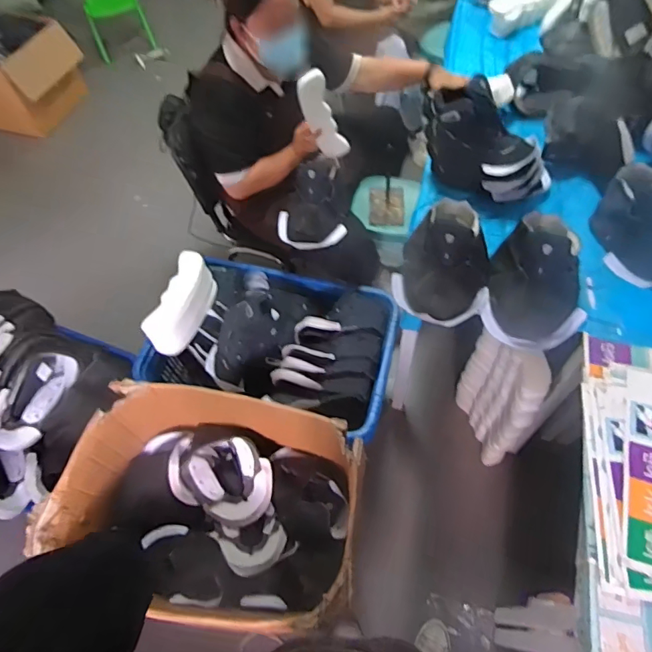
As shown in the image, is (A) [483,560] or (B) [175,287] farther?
(A) [483,560]

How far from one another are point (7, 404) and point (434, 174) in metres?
1.290

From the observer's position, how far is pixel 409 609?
4.748 ft

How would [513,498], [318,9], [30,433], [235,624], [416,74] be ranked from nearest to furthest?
1. [235,624]
2. [30,433]
3. [416,74]
4. [513,498]
5. [318,9]

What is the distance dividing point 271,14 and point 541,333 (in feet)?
3.568

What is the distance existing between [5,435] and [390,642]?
3.722 ft

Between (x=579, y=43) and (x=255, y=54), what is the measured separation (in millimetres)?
984

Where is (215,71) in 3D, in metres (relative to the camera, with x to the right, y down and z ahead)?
(-0.321, -0.741, 1.394)

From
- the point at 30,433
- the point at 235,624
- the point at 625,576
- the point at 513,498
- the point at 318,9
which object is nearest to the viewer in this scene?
the point at 625,576

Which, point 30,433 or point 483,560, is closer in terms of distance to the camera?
point 30,433

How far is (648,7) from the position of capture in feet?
4.424

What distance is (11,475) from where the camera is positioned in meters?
1.350

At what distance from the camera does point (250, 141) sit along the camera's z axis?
154.7cm

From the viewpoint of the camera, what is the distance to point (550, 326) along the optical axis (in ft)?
3.567

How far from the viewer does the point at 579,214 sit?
1.283m

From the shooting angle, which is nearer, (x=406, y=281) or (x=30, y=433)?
(x=406, y=281)

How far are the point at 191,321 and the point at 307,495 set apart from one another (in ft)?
1.983

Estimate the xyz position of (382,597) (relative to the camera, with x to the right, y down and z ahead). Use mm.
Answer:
(177, 843, 1450)

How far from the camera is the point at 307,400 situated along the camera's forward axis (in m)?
1.339

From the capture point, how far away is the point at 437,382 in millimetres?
1840

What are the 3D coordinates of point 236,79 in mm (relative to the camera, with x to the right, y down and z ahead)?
(-263, -724, 1407)

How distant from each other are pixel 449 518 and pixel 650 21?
1702mm

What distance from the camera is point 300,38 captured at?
4.581ft
